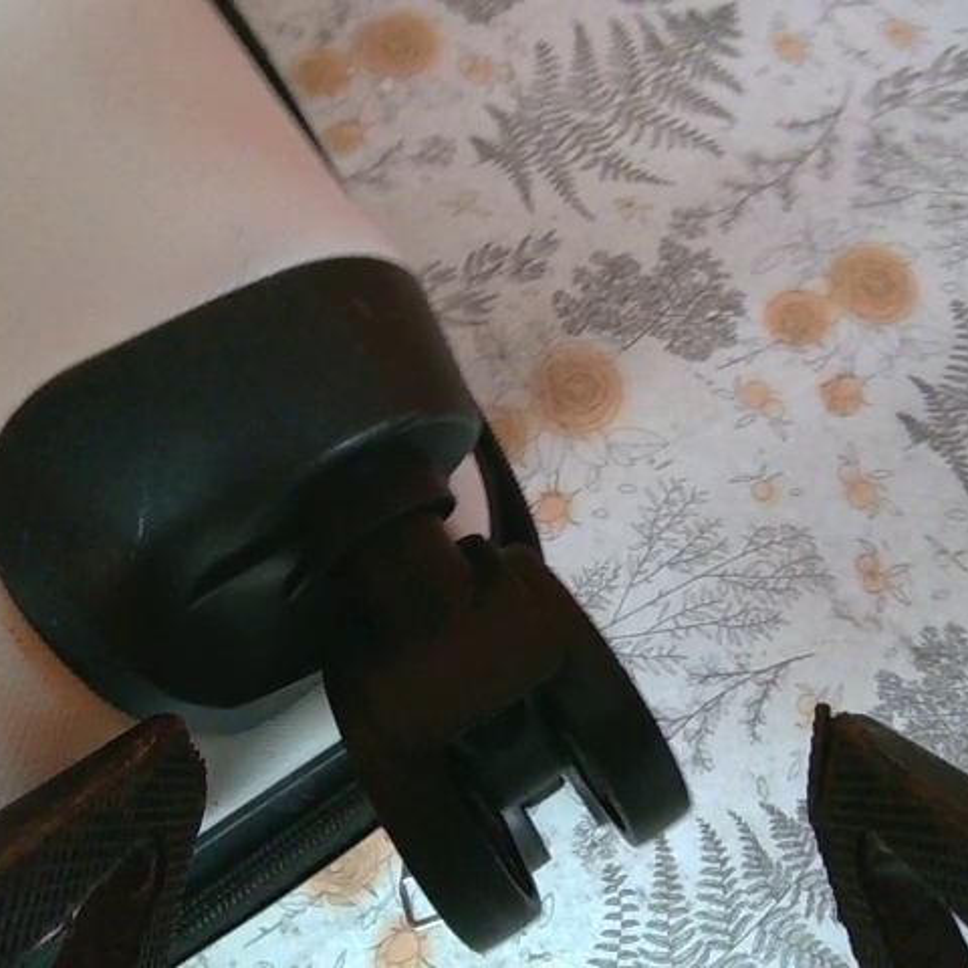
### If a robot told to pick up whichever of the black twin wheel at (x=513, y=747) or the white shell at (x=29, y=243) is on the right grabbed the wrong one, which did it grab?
the white shell

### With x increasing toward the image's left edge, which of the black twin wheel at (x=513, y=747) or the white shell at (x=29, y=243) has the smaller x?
the black twin wheel

